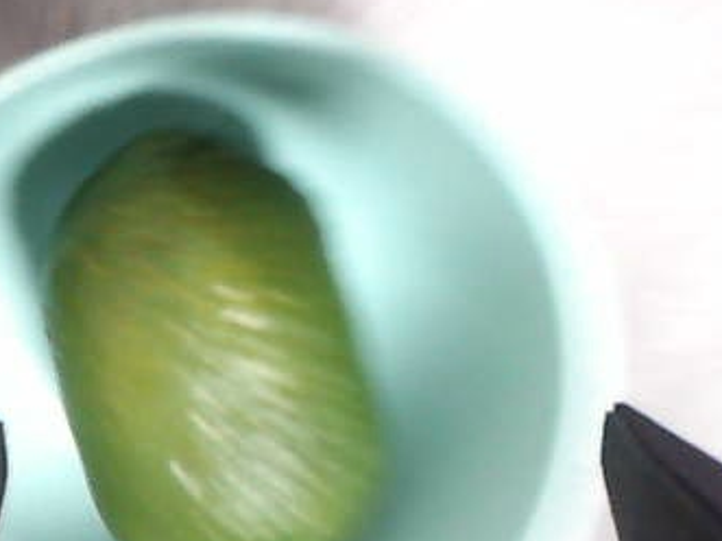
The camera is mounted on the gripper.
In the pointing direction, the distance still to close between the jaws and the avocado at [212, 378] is 24 mm.
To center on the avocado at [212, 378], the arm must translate left.
